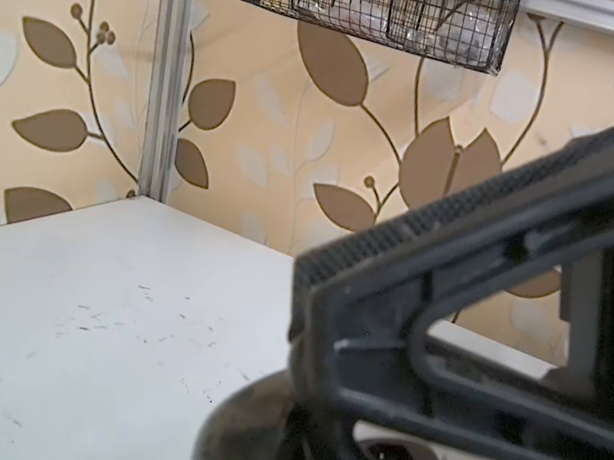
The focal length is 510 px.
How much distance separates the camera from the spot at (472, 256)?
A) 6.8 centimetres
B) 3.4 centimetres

A)

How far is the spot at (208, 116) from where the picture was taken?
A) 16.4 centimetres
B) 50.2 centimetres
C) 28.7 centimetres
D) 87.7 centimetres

D)

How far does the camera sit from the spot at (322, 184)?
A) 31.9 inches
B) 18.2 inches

A)

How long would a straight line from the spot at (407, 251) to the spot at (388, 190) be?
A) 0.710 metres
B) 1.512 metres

A)

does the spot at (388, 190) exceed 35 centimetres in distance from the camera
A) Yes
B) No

A)

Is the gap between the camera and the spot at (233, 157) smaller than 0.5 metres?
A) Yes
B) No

B)

